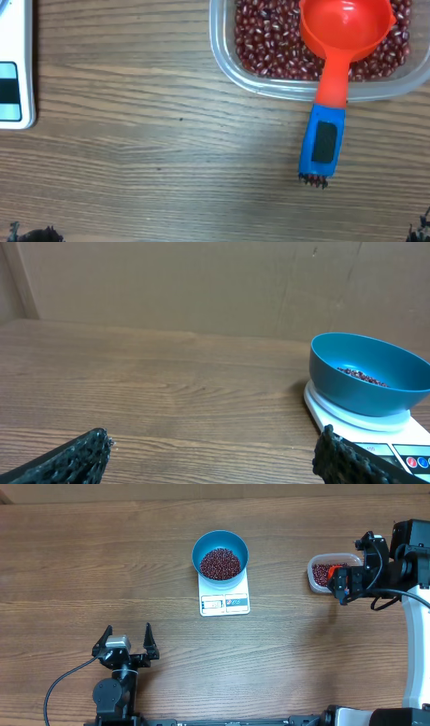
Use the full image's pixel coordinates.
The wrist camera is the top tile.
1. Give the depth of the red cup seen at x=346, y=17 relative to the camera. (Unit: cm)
27
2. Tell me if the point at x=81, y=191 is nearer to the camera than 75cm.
Yes.
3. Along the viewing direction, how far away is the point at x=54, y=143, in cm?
34
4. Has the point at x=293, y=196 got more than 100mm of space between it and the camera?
Yes.
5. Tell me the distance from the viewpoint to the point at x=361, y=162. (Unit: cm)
30
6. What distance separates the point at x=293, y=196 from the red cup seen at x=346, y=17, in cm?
16
